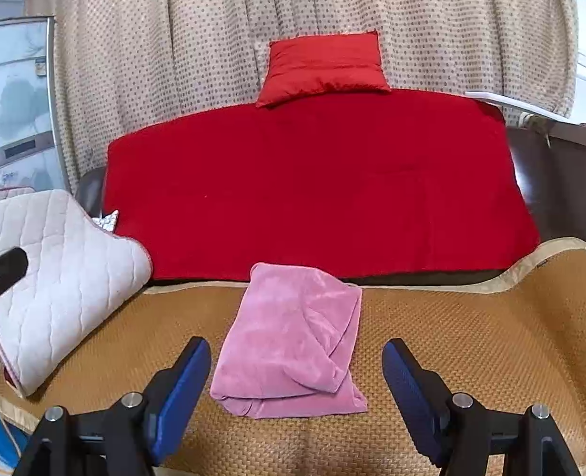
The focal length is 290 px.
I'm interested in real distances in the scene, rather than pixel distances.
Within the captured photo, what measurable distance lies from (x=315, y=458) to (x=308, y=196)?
0.622 m

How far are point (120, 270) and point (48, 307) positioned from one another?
0.790 ft

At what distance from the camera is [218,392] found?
364mm

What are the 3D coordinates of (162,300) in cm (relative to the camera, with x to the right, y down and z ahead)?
(-34.6, 16.1, 70.9)

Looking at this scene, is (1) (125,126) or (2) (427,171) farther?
(1) (125,126)

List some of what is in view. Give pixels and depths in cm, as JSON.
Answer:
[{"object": "red blanket", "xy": [317, 188], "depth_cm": 78.1}, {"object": "woven brown mat", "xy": [503, 355], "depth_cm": 40.8}, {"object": "pink fleece garment", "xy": [293, 345], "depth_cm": 39.8}, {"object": "red cushion", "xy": [327, 64], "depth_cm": 85.4}]

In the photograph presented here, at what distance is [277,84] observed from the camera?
854 mm

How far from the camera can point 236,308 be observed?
2.068 ft

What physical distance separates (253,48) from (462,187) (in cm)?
88.9

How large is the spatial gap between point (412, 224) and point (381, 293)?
0.191 meters

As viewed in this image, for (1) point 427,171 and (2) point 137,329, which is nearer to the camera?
(2) point 137,329

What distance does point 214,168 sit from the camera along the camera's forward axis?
861 mm

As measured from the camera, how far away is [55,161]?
3.534ft

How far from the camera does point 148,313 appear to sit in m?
0.656

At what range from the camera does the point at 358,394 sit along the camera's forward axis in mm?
391

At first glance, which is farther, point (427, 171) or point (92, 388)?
point (427, 171)

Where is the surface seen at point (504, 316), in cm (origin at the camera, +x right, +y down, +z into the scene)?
(46.6, 16.2, 50.5)

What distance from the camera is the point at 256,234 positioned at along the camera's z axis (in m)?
0.791
